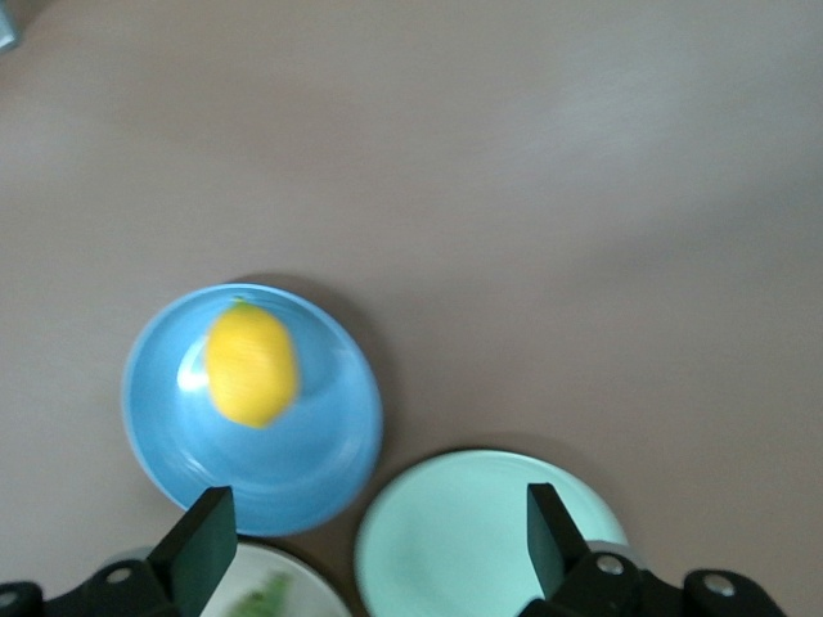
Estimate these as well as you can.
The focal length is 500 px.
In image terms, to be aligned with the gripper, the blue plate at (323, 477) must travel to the right.
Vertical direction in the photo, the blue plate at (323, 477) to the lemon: up.
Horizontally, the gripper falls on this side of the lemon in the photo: right
